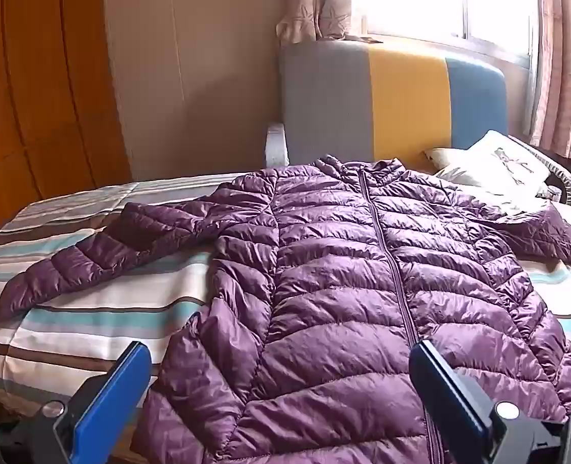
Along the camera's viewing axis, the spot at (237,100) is 145 centimetres out.
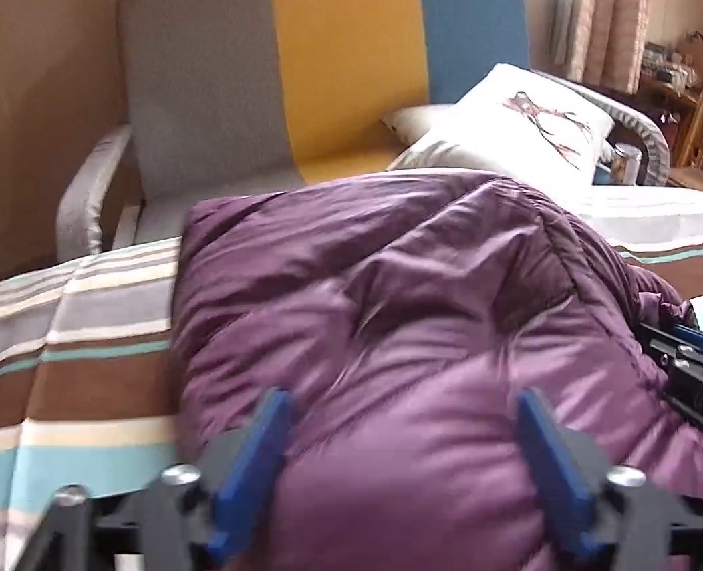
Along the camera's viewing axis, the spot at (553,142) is 65 centimetres out.
